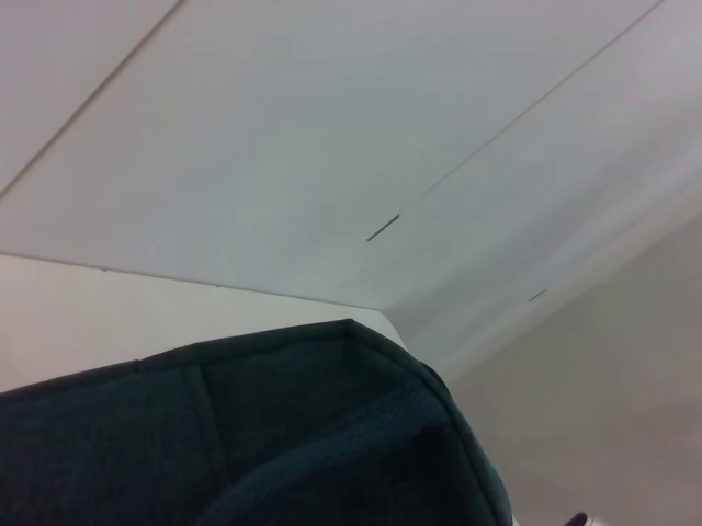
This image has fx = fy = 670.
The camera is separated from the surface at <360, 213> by 624mm.
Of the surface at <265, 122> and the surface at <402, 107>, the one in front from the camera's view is the surface at <265, 122>.
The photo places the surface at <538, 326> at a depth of 1633mm.
